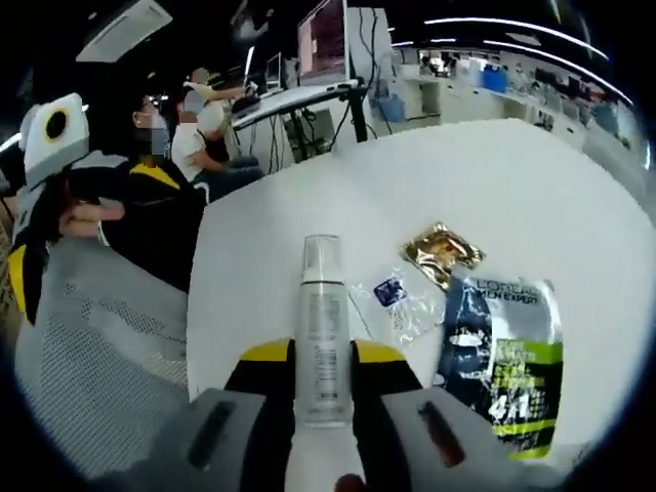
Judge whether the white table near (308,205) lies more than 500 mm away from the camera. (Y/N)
N.
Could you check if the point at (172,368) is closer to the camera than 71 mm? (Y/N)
N.
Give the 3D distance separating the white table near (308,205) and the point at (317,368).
227 mm.
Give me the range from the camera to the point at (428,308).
148 mm.
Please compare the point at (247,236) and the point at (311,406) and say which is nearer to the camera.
The point at (311,406).
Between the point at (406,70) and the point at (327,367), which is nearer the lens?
The point at (327,367).
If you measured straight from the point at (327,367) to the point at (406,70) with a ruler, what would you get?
3783 mm.
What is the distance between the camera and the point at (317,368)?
91 mm.
